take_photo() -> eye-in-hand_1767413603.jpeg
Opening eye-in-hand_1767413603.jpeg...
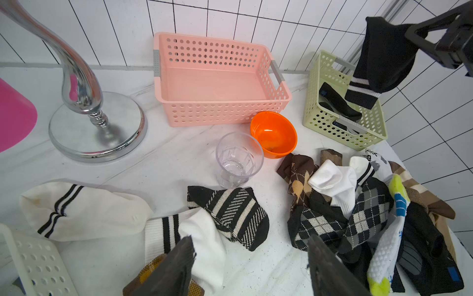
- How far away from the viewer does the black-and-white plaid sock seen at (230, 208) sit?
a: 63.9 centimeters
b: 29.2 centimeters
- b
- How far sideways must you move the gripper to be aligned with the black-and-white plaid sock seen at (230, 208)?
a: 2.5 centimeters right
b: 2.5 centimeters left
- b
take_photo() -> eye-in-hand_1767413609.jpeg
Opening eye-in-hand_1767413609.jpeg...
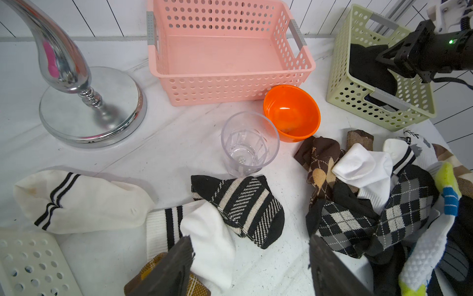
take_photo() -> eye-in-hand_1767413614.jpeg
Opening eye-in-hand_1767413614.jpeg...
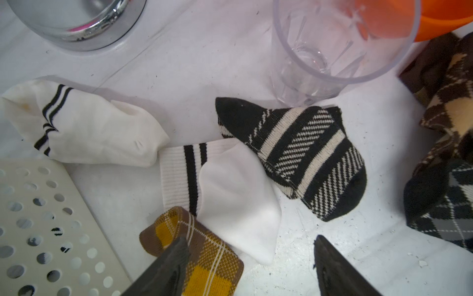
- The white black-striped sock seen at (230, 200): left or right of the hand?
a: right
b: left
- b
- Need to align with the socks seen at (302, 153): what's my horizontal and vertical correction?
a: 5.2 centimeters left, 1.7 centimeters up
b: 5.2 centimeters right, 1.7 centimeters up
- b
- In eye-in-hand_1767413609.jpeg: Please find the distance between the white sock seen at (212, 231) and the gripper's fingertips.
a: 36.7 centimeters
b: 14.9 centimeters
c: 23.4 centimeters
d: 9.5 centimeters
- b
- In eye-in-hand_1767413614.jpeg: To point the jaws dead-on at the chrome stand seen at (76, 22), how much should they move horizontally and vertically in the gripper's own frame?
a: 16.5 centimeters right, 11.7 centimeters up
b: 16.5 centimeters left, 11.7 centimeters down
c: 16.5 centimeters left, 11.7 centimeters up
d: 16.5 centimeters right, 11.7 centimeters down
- c
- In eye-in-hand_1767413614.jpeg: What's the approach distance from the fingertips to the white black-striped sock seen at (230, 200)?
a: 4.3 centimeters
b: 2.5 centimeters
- a
